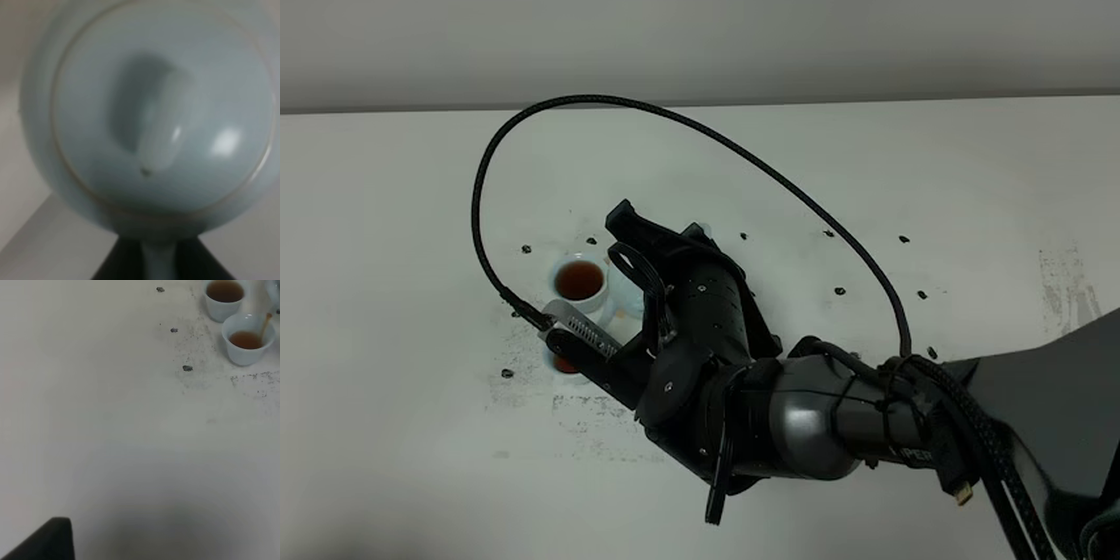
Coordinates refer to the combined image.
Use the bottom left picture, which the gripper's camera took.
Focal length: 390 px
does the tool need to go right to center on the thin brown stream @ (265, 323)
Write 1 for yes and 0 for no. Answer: 1
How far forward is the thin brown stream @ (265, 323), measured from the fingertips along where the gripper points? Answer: 33.4 centimeters
